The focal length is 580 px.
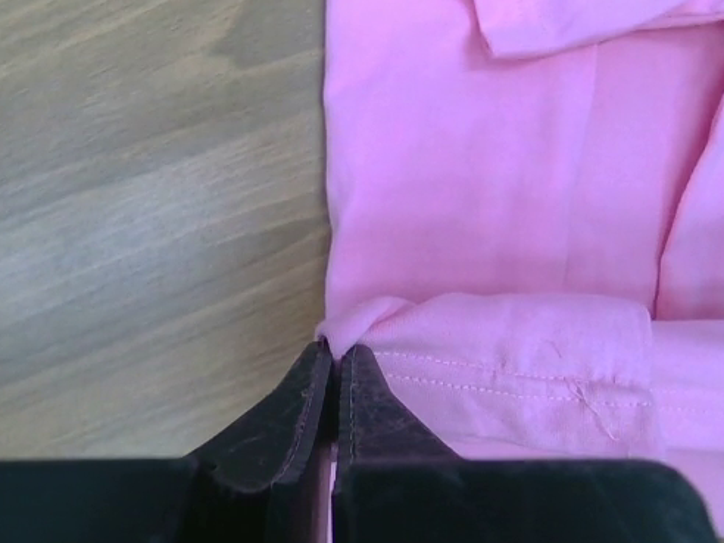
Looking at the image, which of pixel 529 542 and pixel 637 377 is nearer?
pixel 529 542

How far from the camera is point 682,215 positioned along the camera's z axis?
240 millimetres

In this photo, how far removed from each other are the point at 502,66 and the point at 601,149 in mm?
52

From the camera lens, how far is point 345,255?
0.723 ft

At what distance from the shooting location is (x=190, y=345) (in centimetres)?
22.4

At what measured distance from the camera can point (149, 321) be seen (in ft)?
0.72

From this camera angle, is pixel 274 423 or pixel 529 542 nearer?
pixel 529 542

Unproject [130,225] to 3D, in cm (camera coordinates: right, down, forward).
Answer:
(-8.6, -1.7, 21.3)

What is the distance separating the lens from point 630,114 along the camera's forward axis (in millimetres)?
229

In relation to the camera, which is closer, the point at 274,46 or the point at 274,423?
the point at 274,423

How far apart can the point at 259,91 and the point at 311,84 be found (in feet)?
0.06

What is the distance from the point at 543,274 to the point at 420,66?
0.10 meters

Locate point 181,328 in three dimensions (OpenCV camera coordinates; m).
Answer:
(-0.070, 0.022, 0.222)

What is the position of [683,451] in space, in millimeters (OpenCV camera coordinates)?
(130, 72, 228)

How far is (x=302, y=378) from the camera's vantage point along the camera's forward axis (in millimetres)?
112

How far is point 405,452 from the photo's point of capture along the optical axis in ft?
0.26

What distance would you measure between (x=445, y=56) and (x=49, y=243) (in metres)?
0.16

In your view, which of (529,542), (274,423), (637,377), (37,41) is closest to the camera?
(529,542)

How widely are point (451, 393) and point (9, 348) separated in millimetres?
167

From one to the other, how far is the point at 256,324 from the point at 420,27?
0.415 ft

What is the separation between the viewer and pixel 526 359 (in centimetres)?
16.1

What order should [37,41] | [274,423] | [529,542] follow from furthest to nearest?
1. [37,41]
2. [274,423]
3. [529,542]

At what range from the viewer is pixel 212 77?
0.21 m
